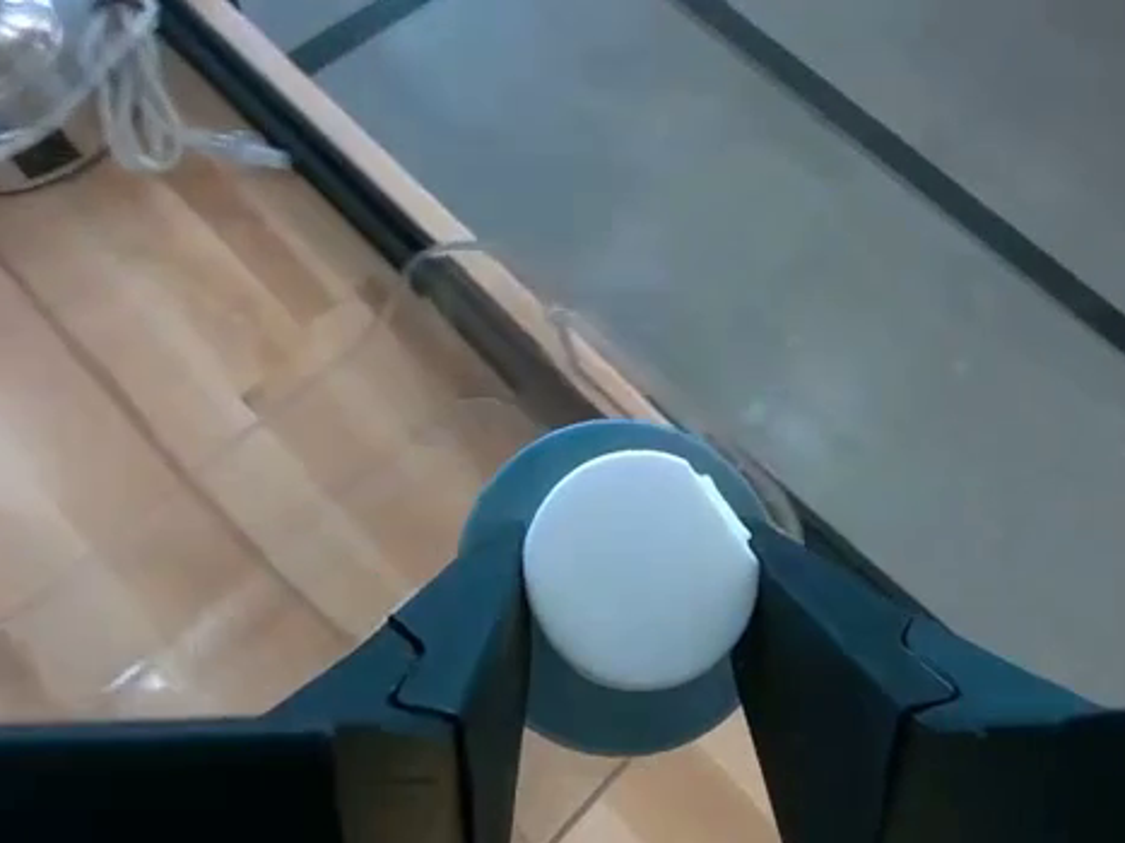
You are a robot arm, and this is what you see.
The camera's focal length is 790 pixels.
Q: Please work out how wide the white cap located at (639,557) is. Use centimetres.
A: 2.6
